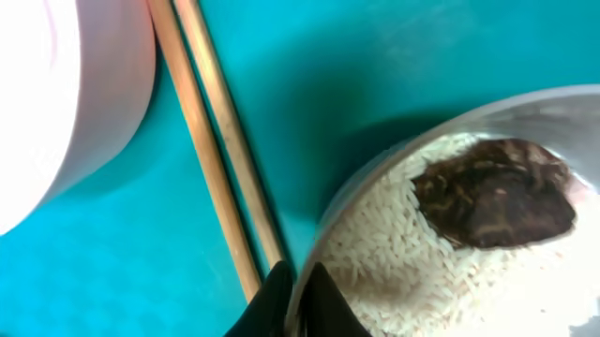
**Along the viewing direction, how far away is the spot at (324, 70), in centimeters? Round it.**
11 cm

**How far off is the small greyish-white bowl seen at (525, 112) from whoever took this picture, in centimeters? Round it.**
9 cm

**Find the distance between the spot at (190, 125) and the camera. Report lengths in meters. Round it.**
0.11 m

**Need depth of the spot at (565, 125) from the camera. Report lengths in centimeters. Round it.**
9 cm

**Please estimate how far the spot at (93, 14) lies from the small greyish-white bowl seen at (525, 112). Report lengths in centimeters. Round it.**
12 cm

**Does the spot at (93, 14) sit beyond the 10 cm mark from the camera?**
no

